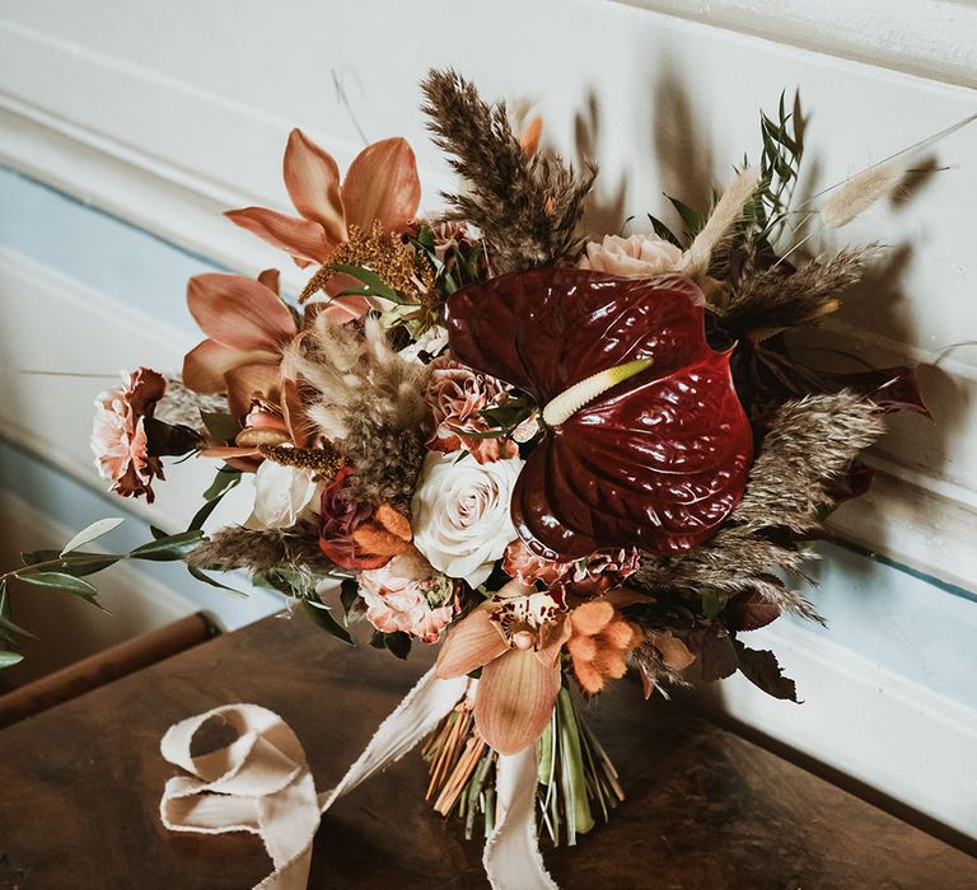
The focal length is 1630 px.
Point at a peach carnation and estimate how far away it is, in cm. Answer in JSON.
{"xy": [127, 434], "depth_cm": 86.7}
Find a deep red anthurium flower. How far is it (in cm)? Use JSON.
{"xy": [621, 427], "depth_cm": 77.5}
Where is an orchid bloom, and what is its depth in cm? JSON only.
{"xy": [337, 202], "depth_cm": 89.2}
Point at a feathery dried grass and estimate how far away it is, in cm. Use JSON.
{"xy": [776, 504], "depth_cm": 78.1}
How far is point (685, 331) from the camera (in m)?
0.763
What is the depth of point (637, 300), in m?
0.776
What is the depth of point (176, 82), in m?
1.243
